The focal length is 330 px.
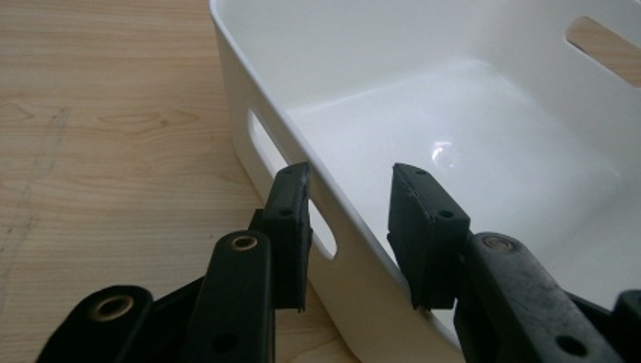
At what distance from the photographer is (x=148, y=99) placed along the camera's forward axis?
9.06 inches

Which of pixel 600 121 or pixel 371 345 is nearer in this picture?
pixel 371 345

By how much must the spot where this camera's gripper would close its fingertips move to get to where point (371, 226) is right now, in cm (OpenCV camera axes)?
(2.0, 1.9, 8.2)

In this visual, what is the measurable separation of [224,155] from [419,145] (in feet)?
0.449

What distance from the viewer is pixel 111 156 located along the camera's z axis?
0.654ft

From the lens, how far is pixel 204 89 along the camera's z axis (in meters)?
0.244

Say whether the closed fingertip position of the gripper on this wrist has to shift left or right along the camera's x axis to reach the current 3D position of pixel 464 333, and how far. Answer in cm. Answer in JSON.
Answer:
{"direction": "right", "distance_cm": 2.1}

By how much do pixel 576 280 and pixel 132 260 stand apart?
0.824 feet

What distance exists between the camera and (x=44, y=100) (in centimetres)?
21.7

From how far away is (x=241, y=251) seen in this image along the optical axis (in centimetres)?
6.7

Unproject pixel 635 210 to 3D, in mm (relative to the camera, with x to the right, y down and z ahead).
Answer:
(224, 21, 232)

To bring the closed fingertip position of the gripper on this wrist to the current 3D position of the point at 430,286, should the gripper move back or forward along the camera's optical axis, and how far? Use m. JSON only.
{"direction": "back", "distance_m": 0.038}

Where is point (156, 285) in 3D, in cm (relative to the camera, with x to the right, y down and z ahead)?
(-8.1, 5.1, 16.2)

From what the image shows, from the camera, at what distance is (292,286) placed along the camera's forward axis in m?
0.077

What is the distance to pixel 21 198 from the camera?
0.176 metres

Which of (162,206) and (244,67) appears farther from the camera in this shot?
(162,206)

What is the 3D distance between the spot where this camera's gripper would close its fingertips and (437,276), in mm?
44

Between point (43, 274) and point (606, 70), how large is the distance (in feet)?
1.257

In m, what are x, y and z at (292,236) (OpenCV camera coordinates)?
(-0.006, 0.012, 0.074)

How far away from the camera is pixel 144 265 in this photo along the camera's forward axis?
0.166m

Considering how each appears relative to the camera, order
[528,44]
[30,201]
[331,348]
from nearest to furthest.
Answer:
[331,348] < [30,201] < [528,44]

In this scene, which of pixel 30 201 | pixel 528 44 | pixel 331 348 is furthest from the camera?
pixel 528 44

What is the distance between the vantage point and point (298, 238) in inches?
2.96

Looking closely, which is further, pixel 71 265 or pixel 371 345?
pixel 71 265

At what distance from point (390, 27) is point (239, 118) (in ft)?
0.438

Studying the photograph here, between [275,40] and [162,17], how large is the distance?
0.158 metres
